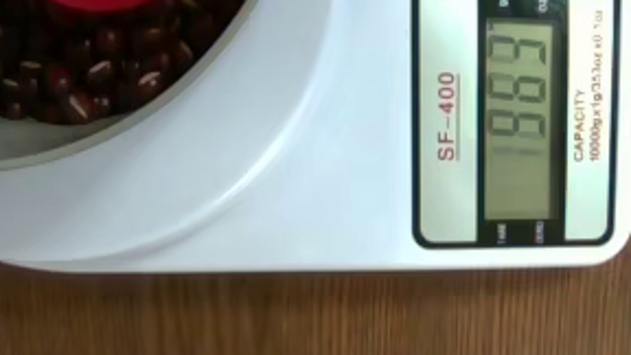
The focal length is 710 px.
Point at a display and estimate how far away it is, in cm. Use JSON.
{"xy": [518, 117], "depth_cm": 18.9}
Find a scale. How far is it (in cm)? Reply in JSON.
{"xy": [395, 128], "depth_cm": 18.3}
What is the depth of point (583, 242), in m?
0.196
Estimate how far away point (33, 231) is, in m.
0.167
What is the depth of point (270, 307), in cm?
21.1
